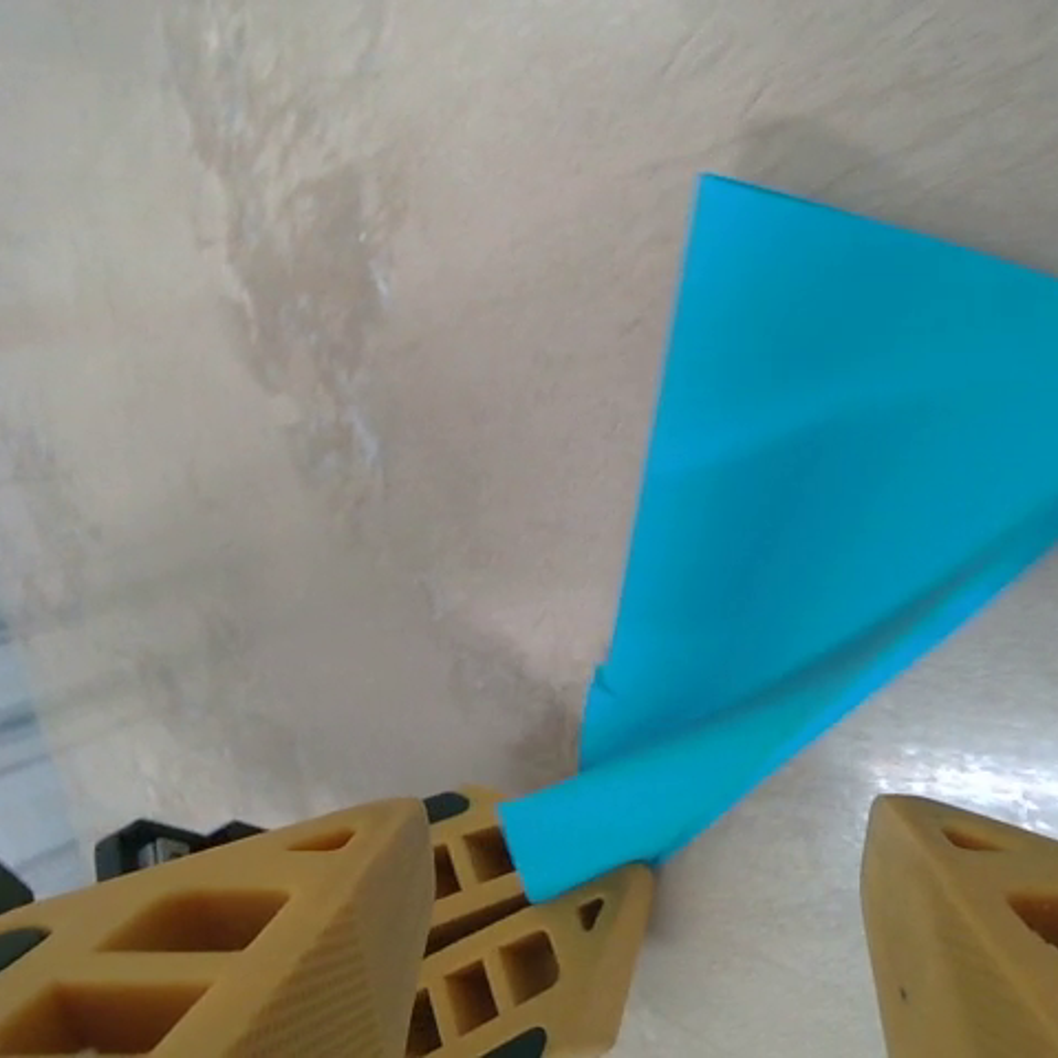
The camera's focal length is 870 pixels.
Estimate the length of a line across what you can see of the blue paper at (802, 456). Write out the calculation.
Real size ≈ 6.9 cm
Edges: (676, 311), (952, 629)
Apparent size = √((952 − 676)² + (629 − 311)²) = 421 px
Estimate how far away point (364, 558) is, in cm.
24.4
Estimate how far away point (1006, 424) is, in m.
0.116
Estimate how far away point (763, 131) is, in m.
0.131
